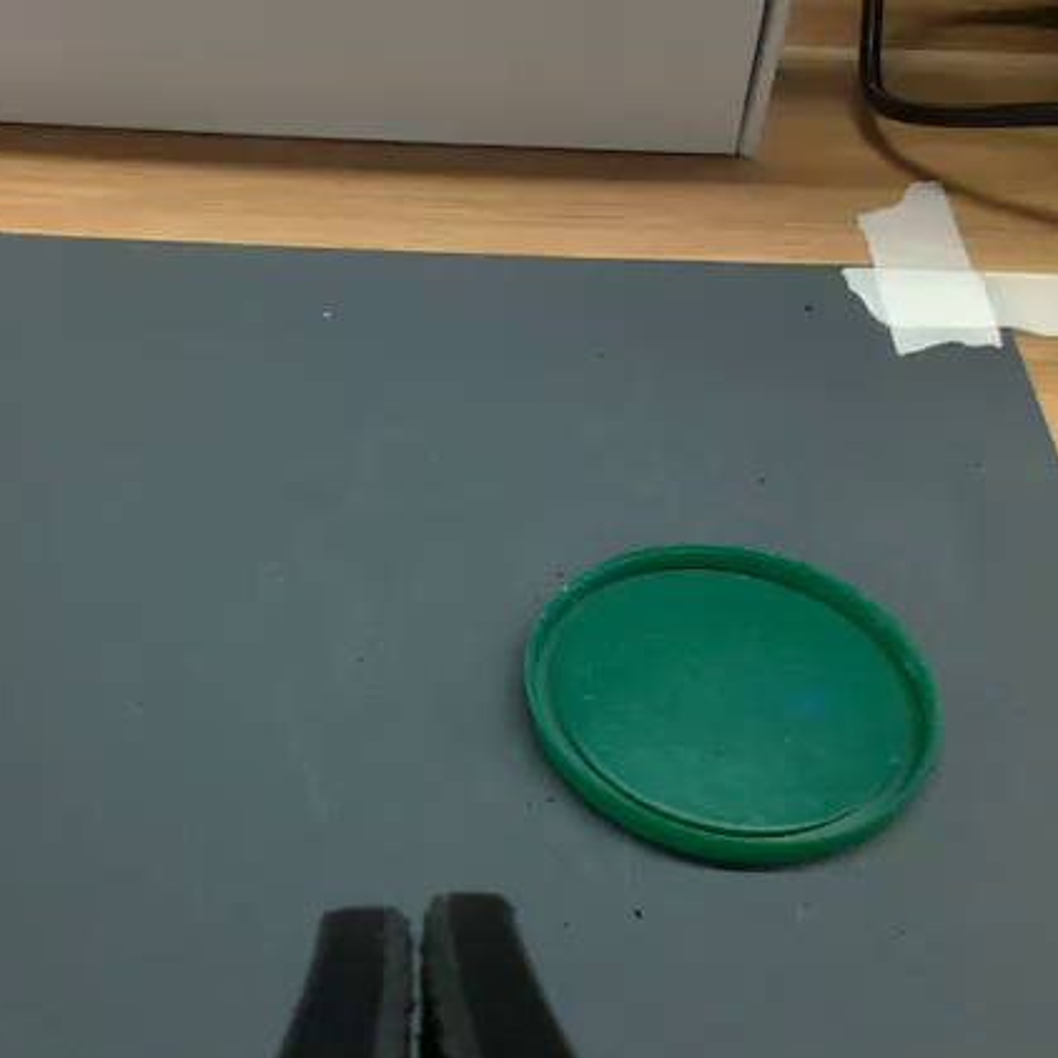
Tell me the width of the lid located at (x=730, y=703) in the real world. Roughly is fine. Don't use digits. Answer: eight centimetres
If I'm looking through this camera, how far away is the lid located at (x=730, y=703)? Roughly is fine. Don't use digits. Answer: thirty-three centimetres
